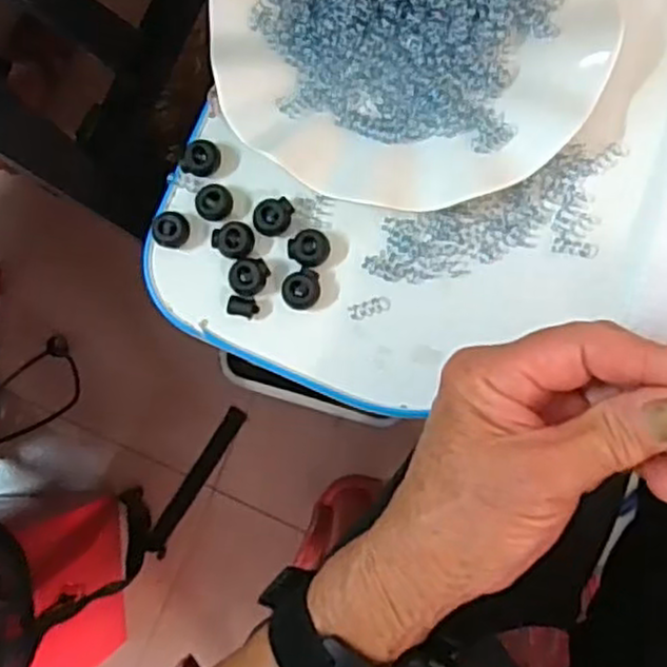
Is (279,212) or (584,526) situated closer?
(279,212)

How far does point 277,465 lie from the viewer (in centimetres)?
100.6

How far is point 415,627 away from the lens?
29.0cm

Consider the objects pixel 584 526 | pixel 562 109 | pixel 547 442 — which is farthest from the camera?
pixel 584 526

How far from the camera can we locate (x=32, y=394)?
1.033 metres

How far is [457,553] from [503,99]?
203 millimetres

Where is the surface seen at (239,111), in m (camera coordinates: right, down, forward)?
(-0.044, -0.104, 0.342)

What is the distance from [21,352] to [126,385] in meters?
0.162

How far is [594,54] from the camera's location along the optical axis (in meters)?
0.334

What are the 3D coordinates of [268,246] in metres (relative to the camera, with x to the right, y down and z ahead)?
(-0.032, -0.043, 0.360)

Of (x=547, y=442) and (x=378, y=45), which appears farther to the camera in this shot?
(x=378, y=45)

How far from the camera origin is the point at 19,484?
3.413 ft

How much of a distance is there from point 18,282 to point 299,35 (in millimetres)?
836

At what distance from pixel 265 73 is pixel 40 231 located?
0.807 m

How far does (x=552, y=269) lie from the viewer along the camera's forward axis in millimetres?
349

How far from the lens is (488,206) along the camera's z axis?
0.350 meters

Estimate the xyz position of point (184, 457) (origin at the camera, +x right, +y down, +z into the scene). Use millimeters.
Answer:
(-200, 163, 1010)

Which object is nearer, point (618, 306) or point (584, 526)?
point (618, 306)

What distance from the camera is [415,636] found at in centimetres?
29.5

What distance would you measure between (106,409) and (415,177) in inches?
30.97

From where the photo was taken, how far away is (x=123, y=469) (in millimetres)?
1015

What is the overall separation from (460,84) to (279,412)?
70.8 centimetres

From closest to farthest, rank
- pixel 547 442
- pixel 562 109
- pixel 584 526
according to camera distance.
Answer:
pixel 547 442
pixel 562 109
pixel 584 526
